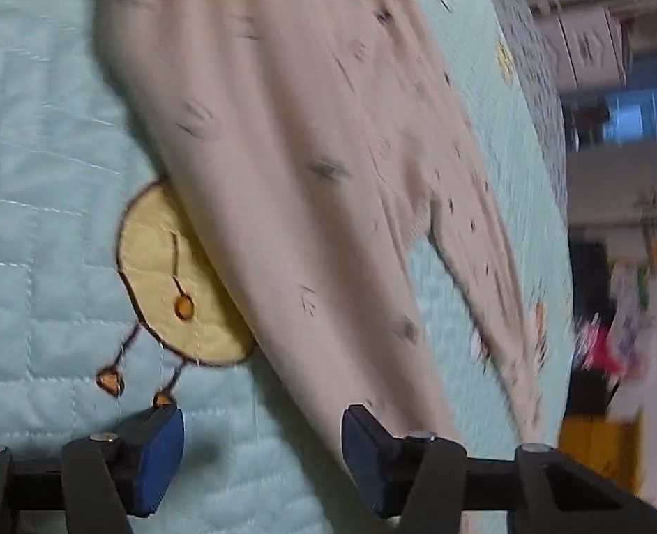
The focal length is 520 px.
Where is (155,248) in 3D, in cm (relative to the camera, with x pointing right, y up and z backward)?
(-5.3, 0.6, -15.5)

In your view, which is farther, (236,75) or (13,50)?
(236,75)

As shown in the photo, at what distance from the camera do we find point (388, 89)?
31.4 cm

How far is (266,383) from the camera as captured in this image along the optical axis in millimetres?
193

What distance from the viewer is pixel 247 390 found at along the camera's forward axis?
18.5 cm

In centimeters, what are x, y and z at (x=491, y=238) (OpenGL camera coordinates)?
(16.3, 3.0, -50.3)

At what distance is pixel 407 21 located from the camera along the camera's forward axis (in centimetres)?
36.8

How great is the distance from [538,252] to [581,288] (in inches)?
48.71

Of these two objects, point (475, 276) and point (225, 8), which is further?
point (475, 276)

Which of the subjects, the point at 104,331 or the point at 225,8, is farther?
the point at 225,8

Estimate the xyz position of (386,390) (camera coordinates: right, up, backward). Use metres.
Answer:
(0.025, -0.052, -0.216)

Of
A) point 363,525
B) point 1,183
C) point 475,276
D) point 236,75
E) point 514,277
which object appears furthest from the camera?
point 514,277

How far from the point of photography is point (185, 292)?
16.4 centimetres

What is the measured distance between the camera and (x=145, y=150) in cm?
15.5

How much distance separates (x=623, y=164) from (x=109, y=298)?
326.0 cm

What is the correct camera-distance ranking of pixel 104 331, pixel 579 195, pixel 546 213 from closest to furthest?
pixel 104 331
pixel 546 213
pixel 579 195

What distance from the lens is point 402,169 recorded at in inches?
11.99

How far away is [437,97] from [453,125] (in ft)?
0.124

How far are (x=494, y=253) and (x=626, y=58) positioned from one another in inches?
90.48

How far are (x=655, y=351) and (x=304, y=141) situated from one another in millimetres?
2376

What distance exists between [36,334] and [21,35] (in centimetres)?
8.6

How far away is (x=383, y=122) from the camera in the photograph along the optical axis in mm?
300

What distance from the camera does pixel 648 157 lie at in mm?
2690
